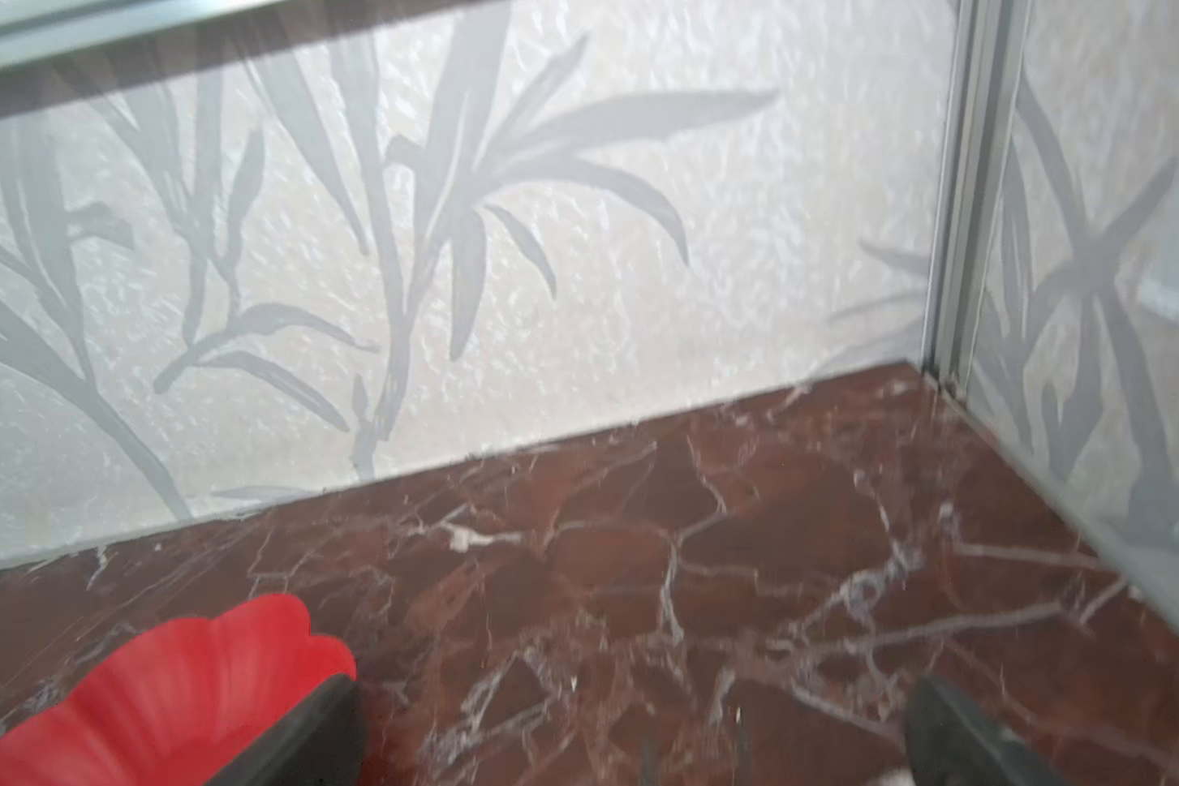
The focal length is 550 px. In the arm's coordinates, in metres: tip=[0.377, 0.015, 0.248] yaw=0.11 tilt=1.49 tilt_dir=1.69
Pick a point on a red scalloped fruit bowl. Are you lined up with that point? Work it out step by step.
Red scalloped fruit bowl: pixel (93, 770)
Going straight down, the gripper lands: below the picture
Offset right in the picture ~ -0.372 m
Offset up in the picture ~ 0.126 m
Picture right, in the arm's axes = (cos(yaw), sin(yaw)) = (cos(0.11), sin(0.11)) = (0.994, 0.110)
Picture up, in the arm's axes = (-sin(yaw), cos(yaw)) = (-0.110, 0.994)
Move = offset right * picture right + offset up * picture up = -0.372 * (0.994, 0.110) + 0.126 * (-0.110, 0.994) = (-0.384, 0.084) m
Goal = tip + move = (0.377, 0.015) + (-0.384, 0.084) = (-0.007, 0.099) m
Distance to move = sqrt((-0.384)**2 + 0.084**2) = 0.393 m
Lined up (within 0.02 m)? 0.393 >= 0.02, so no
